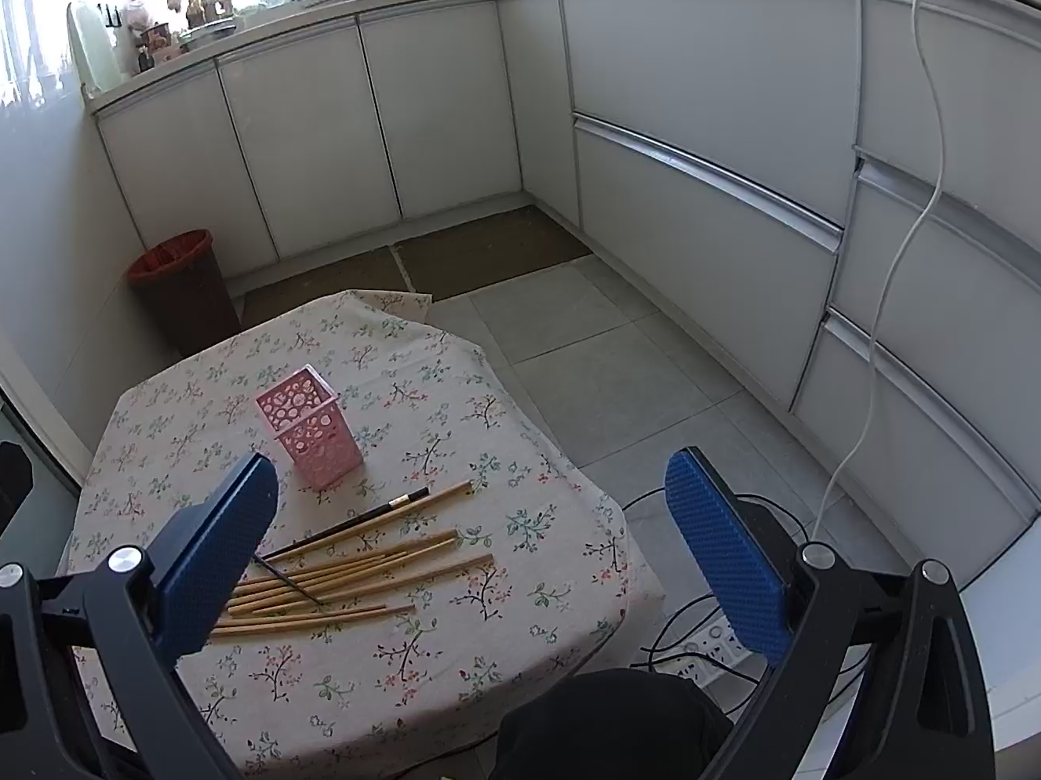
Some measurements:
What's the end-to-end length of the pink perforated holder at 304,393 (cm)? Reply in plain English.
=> The physical length of the pink perforated holder at 304,393 comes to roughly 12 cm.
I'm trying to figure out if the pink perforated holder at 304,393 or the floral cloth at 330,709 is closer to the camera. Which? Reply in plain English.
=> In the comparison between the pink perforated holder at 304,393 and the floral cloth at 330,709, the closer to the camera is the floral cloth.
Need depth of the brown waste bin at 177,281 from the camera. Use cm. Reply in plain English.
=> In this image, the depth of the brown waste bin at 177,281 is roughly 105 cm.
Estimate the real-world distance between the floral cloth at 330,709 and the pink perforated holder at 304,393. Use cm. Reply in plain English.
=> The distance from the floral cloth at 330,709 to the pink perforated holder at 304,393 is 33 cm.
